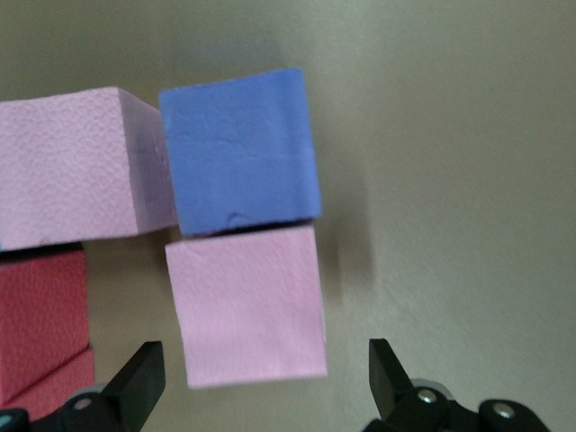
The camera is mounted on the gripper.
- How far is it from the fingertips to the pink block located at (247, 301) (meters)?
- approximately 0.036m
